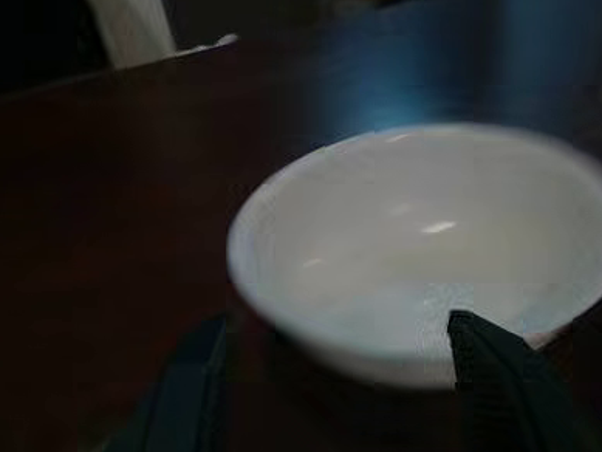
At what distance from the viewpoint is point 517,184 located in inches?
10.97

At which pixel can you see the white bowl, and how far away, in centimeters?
(430, 251), 28.3 centimeters

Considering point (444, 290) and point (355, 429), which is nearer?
point (355, 429)

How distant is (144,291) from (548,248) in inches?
7.43

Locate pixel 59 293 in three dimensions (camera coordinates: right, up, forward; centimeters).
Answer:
(-12.6, -3.6, 32.6)

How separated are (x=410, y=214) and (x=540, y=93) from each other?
195mm

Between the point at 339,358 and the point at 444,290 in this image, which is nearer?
the point at 339,358

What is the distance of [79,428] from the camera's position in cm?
24.7

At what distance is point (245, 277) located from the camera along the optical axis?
0.735 feet

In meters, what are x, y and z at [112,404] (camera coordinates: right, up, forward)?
(-0.078, -0.074, 0.255)

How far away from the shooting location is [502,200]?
11.04 inches

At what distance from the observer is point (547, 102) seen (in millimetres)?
420

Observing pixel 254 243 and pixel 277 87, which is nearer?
pixel 254 243

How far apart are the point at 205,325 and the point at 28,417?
197mm

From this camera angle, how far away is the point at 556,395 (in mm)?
80

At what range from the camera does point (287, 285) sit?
0.257 meters

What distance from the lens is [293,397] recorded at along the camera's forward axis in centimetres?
24.5
